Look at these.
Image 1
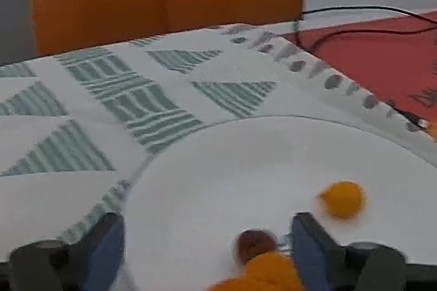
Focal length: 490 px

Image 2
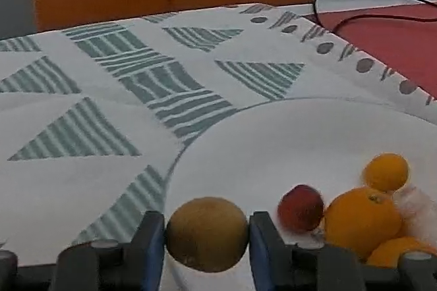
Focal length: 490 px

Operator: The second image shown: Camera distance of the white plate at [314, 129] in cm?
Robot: Approximately 29.1 centimeters
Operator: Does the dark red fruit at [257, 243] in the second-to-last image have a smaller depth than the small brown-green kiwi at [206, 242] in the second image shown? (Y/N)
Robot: N
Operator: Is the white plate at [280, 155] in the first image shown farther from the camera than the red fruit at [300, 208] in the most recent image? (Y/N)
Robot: Y
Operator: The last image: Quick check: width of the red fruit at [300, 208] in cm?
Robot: Approximately 2.3 centimeters
